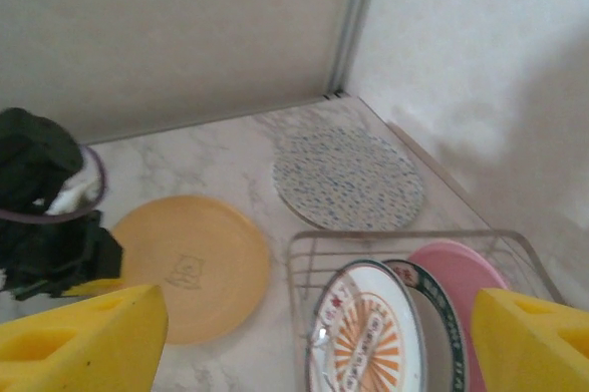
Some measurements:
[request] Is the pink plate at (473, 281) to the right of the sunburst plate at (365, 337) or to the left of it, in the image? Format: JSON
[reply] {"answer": "right"}
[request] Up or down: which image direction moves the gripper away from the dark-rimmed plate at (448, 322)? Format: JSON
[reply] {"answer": "up"}
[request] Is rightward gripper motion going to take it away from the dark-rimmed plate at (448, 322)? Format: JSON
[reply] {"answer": false}
